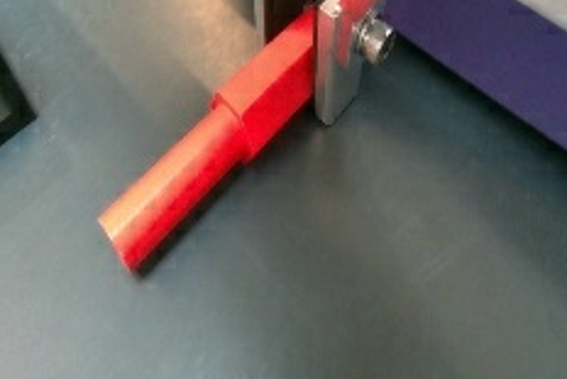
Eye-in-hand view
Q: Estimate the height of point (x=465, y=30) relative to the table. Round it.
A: 2 centimeters
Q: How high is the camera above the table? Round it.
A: 11 centimeters
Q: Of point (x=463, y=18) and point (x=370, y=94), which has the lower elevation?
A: point (x=370, y=94)
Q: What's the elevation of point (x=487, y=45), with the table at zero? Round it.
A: 2 centimeters
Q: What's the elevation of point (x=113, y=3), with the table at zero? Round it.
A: 0 centimeters
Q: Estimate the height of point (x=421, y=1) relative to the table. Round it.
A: 2 centimeters
